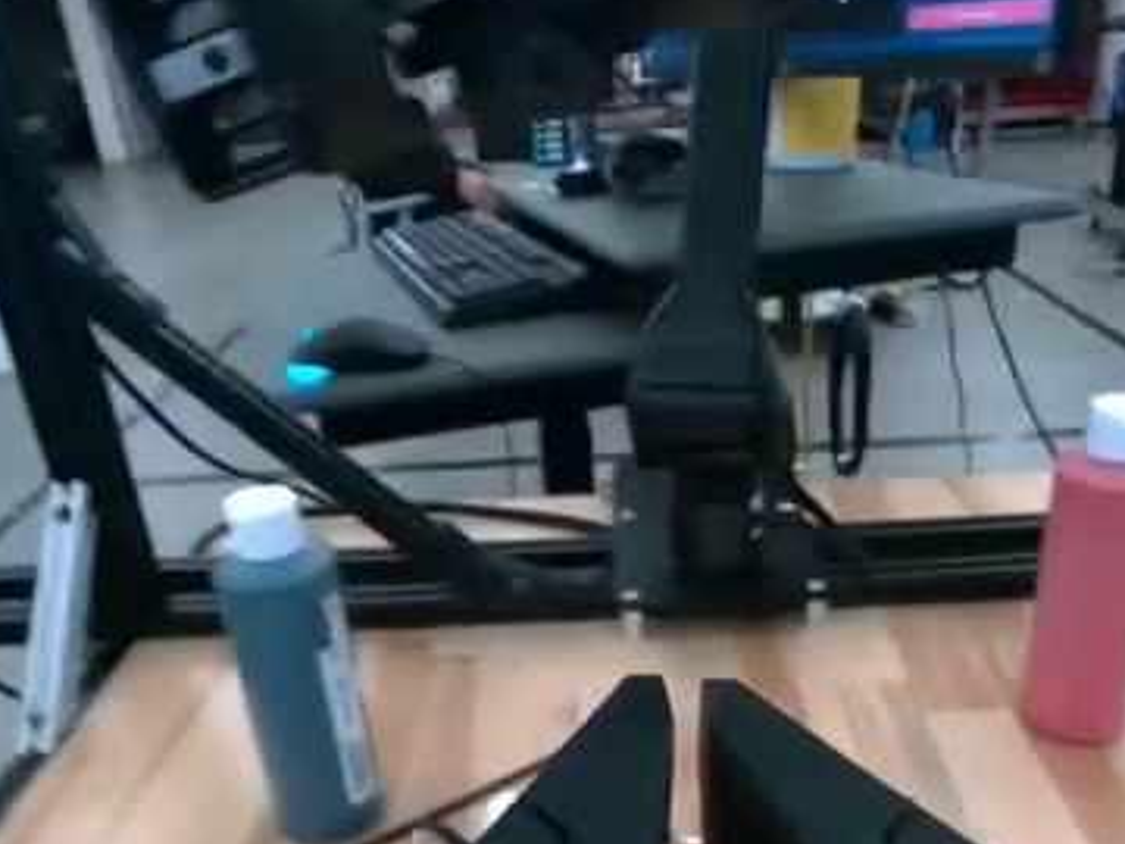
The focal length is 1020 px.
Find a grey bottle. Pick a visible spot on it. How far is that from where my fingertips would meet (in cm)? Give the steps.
Where the fingertips would meet: at (685, 717), depth ≈ 10.9 cm
Grey bottle: at (279, 561), depth ≈ 40.2 cm
Ahead = object depth - fingertip depth = 40.2 - 10.9 = 29.3 cm
Right of the fingertips ≈ -13.2 cm
Down from the fingertips ≈ -1.2 cm
Distance = √(ahead² + right² + down²) = √(29.3² + (-13.2)² + (-1.2)²) = 32.2 cm
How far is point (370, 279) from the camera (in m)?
1.165
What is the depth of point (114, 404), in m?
0.573
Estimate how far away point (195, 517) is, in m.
2.759
